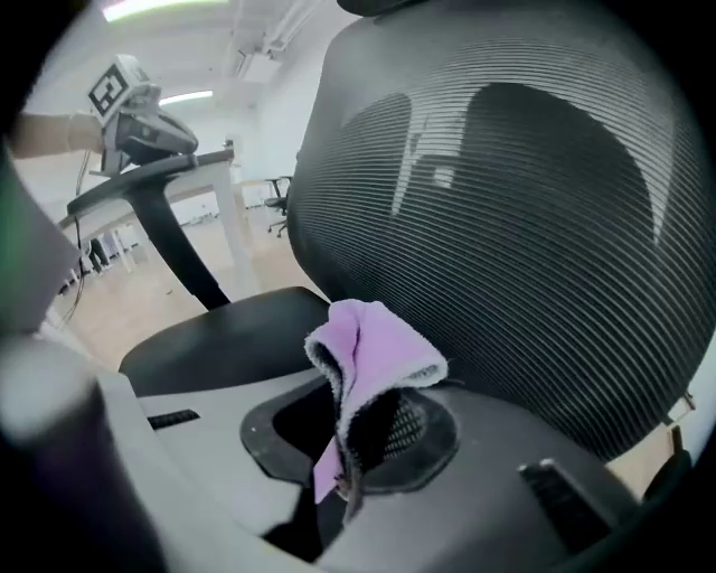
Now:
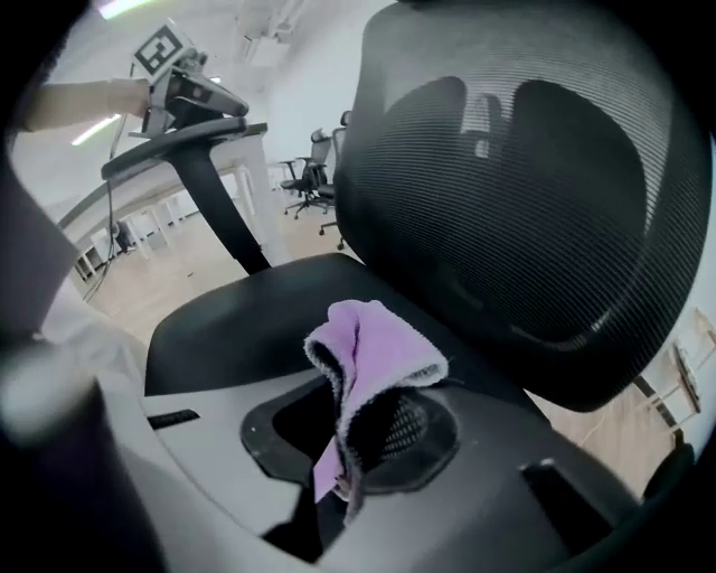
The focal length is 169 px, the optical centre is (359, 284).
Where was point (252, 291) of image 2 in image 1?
[206, 331]
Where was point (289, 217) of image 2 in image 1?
[272, 235]
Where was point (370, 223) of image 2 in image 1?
[320, 263]
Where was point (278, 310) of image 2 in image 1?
[227, 354]
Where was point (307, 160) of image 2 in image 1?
[291, 179]
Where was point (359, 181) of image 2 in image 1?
[309, 218]
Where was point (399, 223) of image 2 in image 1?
[344, 267]
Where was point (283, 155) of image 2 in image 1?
[269, 172]
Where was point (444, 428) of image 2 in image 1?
on the gripper
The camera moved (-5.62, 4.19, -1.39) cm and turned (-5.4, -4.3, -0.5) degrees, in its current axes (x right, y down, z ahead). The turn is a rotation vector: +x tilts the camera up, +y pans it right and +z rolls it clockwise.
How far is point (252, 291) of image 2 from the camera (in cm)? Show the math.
In image 1: (206, 331)
Lens distortion: too large to triangulate
Estimated depth ≈ 25.9 cm
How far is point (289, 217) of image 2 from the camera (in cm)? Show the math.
In image 1: (272, 235)
Lens distortion: small
Corrected for the turn = (272, 235) rotated by (5.4, 4.3, 0.5) degrees = (285, 219)
Disparity in x = 285 - 289 = -4 px, too small to triangulate
Estimated depth ≈ 207.2 cm
